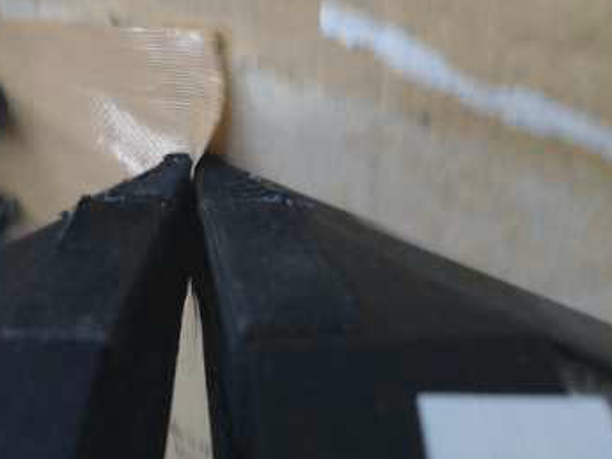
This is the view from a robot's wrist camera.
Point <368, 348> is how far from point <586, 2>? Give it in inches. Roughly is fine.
2 in

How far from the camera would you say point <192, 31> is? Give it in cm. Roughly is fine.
That's 16 cm.

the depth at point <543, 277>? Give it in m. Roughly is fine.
Somewhere near 0.13 m.

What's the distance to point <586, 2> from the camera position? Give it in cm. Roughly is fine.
11 cm, roughly.

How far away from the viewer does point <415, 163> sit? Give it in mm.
Around 130 mm.

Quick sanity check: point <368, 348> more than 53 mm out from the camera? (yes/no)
Yes

